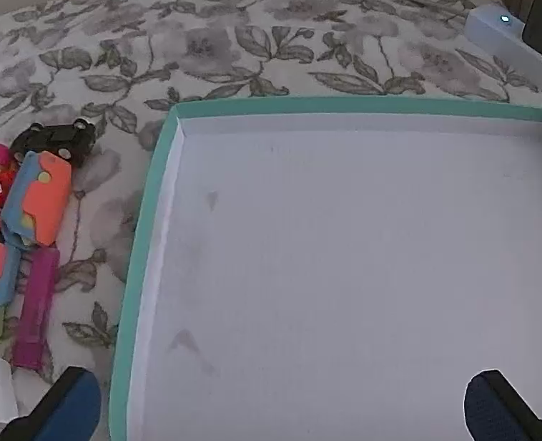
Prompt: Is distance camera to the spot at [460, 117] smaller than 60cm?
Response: yes

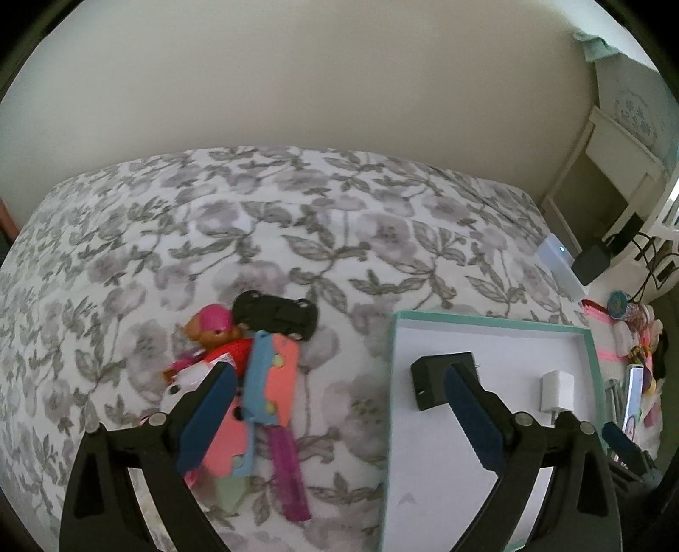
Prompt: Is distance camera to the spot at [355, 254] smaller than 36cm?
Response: yes

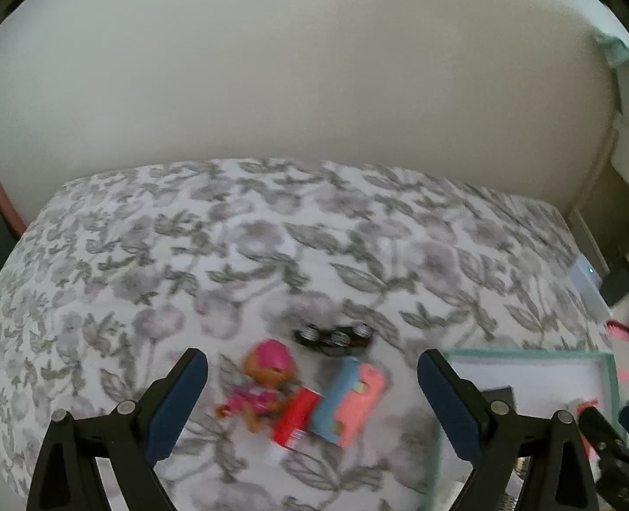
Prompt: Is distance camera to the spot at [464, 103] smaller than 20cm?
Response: no

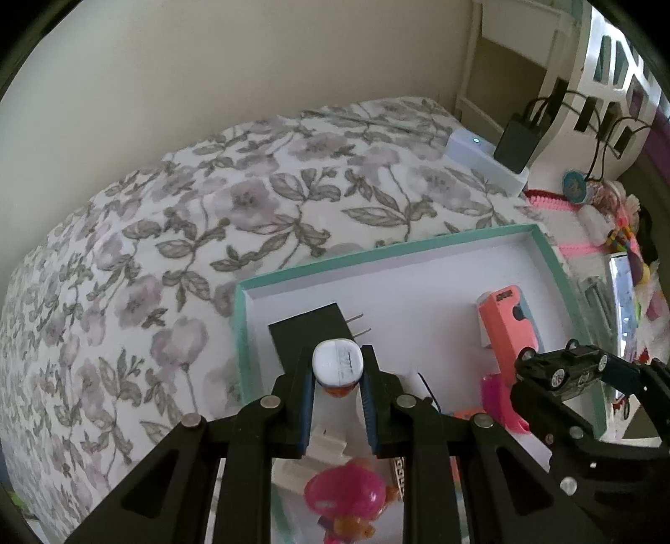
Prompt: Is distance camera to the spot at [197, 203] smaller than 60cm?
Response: yes

